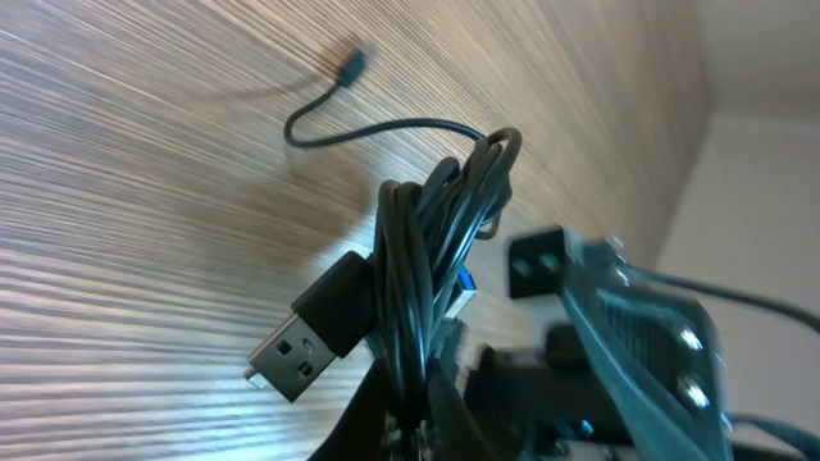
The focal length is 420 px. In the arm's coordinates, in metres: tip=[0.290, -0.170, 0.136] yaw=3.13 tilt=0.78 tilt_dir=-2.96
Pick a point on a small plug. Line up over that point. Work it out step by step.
Small plug: at (352, 62)
Going straight down, the gripper lands at: (189, 229)
Offset right in the picture ~ 0.097 m
Offset up in the picture ~ 0.079 m
Picture right, in the arm's axes = (cos(yaw), sin(yaw)) = (cos(3.13), sin(3.13)) = (-1.000, 0.012)
Picture up, in the arm's axes = (-sin(yaw), cos(yaw)) = (-0.012, -1.000)
Move = offset right * picture right + offset up * picture up = 0.097 * (-1.000, 0.012) + 0.079 * (-0.012, -1.000) = (-0.098, -0.078) m
Target = tip + move = (0.290, -0.170) + (-0.098, -0.078) = (0.192, -0.248) m
Length of the move = sqrt((-0.098)**2 + (-0.078)**2) = 0.125 m
Lined up before the move (within 0.02 m)? 0.125 >= 0.02, so no
